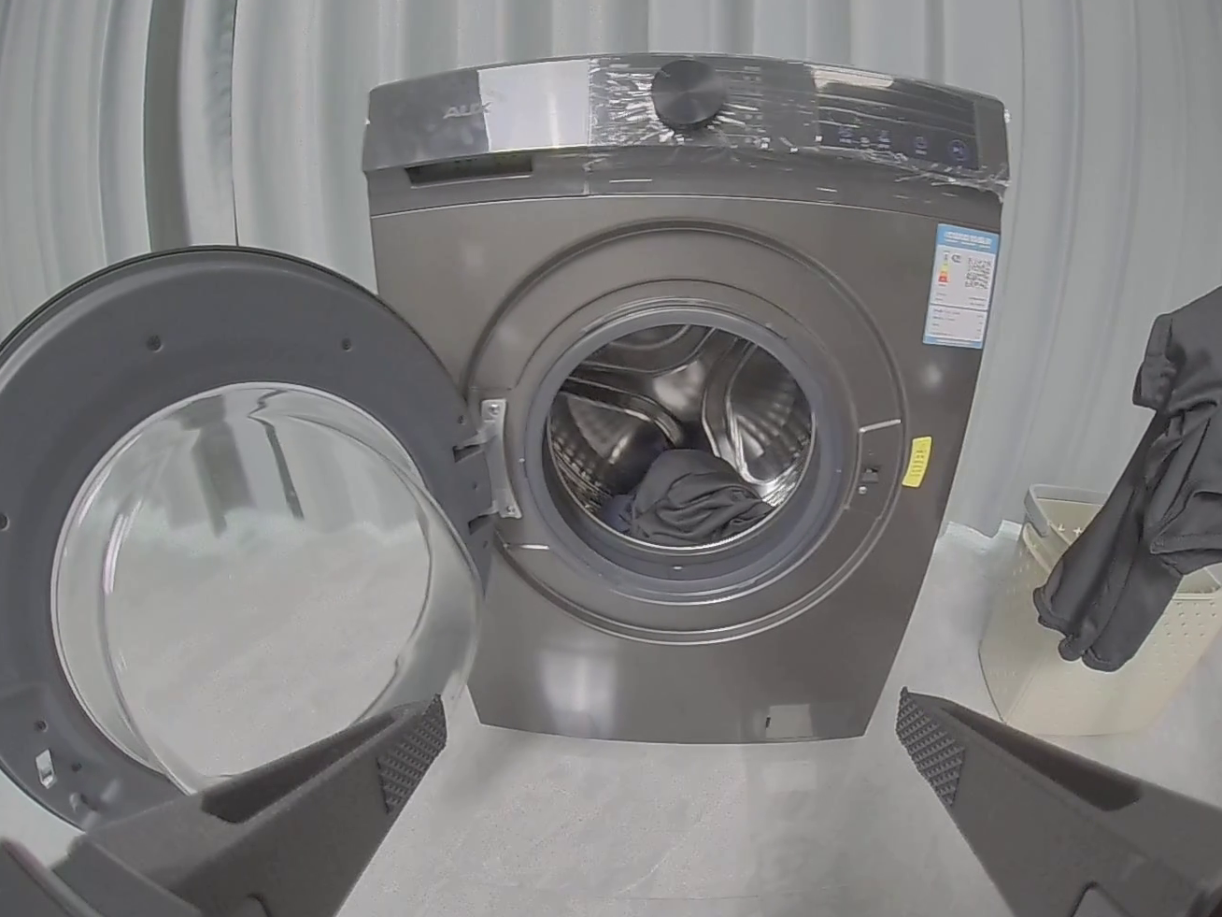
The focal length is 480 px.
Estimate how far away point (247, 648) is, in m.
0.262
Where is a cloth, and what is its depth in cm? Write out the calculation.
Pixel: (689, 498)
Edges: (651, 542), (732, 468)
Apparent span = √((732 - 651)² + (542 - 468)²) = 110 px
Real span ≈ 15.2 cm
Distance from the camera = focal length × real span / apparent span = 480 × 15.2 / 110 = 66.3 cm
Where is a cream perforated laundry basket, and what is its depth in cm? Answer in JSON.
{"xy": [1044, 693], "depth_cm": 59.3}
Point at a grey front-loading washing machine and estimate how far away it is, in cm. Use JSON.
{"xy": [732, 259], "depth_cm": 40.6}
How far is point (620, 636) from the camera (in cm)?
57.1
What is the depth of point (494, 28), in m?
0.715
